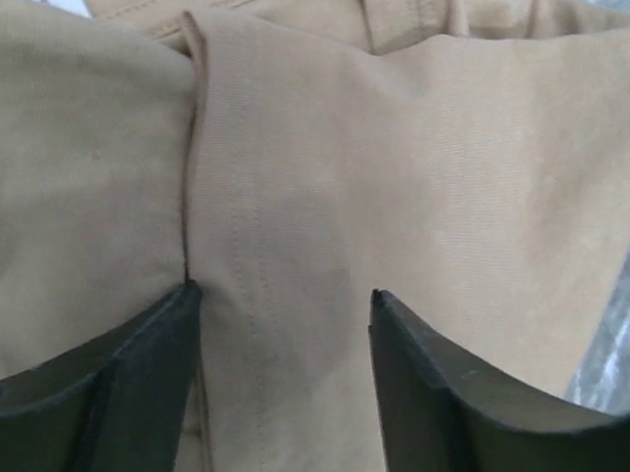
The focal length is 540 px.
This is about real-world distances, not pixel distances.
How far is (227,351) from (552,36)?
6.02 inches

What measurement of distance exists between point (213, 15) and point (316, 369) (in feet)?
0.345

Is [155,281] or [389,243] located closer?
[155,281]

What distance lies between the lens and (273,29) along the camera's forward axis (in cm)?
15.0

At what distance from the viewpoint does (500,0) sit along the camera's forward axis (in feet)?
0.614

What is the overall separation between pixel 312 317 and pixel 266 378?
2.2 centimetres

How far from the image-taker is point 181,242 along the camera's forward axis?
0.469ft

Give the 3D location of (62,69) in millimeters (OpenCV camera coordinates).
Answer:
(-53, -35, 111)

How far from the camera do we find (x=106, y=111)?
12.4 cm

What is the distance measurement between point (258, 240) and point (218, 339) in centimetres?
2.9

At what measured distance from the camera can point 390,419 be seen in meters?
0.118

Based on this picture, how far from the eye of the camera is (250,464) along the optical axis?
0.155 metres

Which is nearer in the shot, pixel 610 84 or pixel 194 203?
pixel 194 203

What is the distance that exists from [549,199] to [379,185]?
0.061 meters

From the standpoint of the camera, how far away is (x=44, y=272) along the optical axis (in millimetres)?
125

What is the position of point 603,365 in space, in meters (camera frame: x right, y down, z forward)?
(0.143, 0.064, 0.268)

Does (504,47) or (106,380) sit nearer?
(106,380)

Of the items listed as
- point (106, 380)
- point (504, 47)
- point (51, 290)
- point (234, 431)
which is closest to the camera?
point (106, 380)

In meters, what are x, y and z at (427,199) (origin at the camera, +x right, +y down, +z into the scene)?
(0.036, -0.012, 0.171)

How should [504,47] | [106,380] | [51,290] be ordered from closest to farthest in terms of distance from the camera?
[106,380]
[51,290]
[504,47]

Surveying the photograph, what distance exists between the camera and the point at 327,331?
164 millimetres

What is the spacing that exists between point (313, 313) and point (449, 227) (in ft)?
0.175

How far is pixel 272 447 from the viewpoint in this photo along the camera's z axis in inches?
6.26
